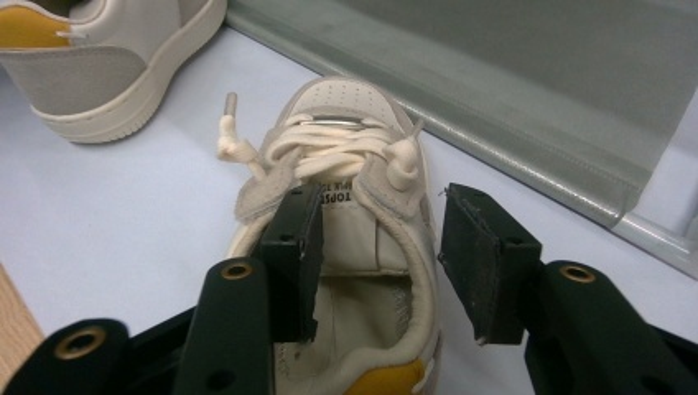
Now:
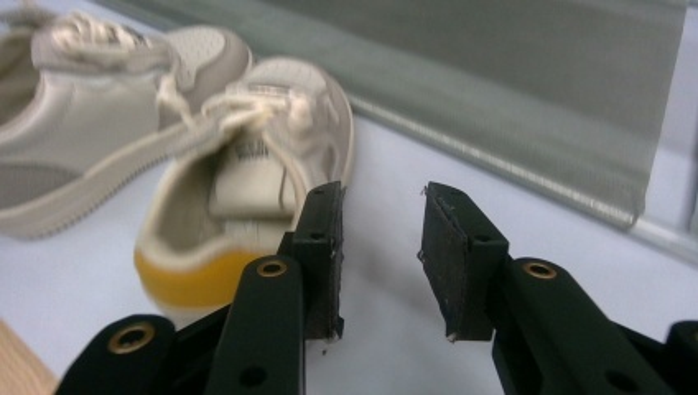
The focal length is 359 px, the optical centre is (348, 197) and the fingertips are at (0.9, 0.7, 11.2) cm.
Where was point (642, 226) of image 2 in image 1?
[626, 225]
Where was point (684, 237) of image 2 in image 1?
[669, 240]
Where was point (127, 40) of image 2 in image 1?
out of view
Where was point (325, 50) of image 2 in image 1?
[331, 26]
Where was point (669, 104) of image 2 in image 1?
[694, 101]
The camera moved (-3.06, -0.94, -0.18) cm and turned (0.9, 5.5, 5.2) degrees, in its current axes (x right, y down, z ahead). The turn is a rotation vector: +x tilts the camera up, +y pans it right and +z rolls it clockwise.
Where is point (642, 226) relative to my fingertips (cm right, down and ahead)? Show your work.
Match in image 1: (626, 225)
Lens distortion: small
Corrected for the turn = (626, 225) rotated by (-0.9, -5.5, -5.2) degrees = (576, 206)
Parallax in x = 576 - 642 = -66 px
Pixels from centre = 576 - 348 = 228 px
Depth = (focal length * move right - pixels from centre * move ahead) / parallax = (359 * (-3.06) - 228 * (-0.18)) / (-66) = (-1098.54 - (-41.04)) / (-66) = -1057.5 / (-66) = 16.0 cm
Right of the camera ≈ 13.3 cm
Down from the camera ≈ 1.3 cm
Offset = (right, down, depth) - fingertips = (13.3, 1.3, 16.0) - (0.9, 0.7, 11.2) = (12.4, 0.6, 4.8) cm
Is that point where the fingertips would close? no
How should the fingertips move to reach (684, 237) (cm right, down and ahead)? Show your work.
Match in image 1: (669, 240)
Lens distortion: small
Corrected for the turn = (669, 240) rotated by (-0.9, -5.5, -5.2) degrees = (615, 217)
Parallax in x = 615 - 684 = -69 px
Pixels from centre = 615 - 348 = 267 px
Depth = (focal length * move right - pixels from centre * move ahead) / parallax = (359 * (-3.06) - 267 * (-0.18)) / (-69) = (-1098.54 - (-48.06)) / (-69) = -1050.48 / (-69) = 15.2 cm
Right of the camera = (x - centre x) * depth / focal length = (684 - 348) * 15.2 / 359 = 14.2 cm
Down from the camera = (y - centre y) * depth / focal length = (237 - 197) * 15.2 / 359 = 1.7 cm
Offset = (right, down, depth) - fingertips = (14.2, 1.7, 15.2) - (0.9, 0.7, 11.2) = (13.3, 1.0, 4.0) cm
Is that point where the fingertips would close? no
